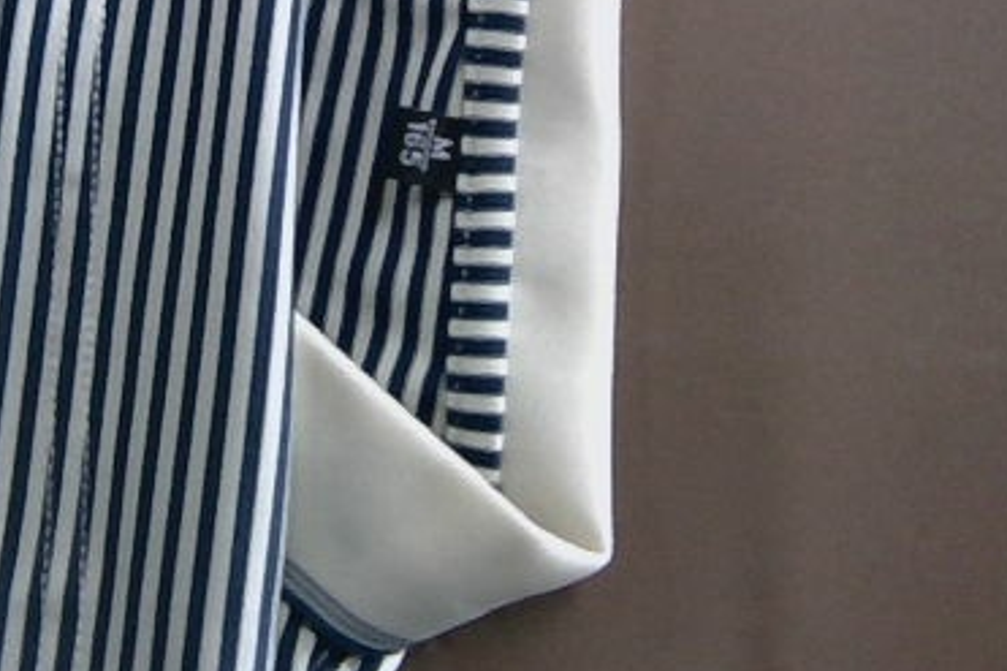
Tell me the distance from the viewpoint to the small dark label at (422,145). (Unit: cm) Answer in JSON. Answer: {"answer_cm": 23.3}
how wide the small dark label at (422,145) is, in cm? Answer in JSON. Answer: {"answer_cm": 1.4}
